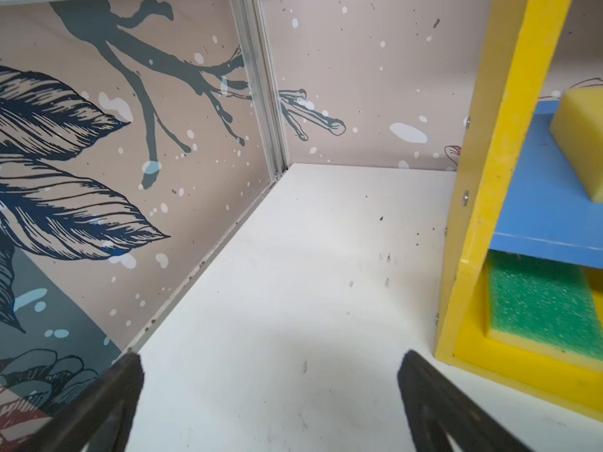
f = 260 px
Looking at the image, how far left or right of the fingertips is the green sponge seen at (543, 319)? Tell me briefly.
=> About 22.2 cm to the right, I think.
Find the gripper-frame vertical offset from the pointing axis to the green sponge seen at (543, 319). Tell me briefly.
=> It's 8.0 cm down in the gripper's frame.
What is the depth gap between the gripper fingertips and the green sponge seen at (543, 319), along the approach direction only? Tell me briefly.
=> 9.0 cm.
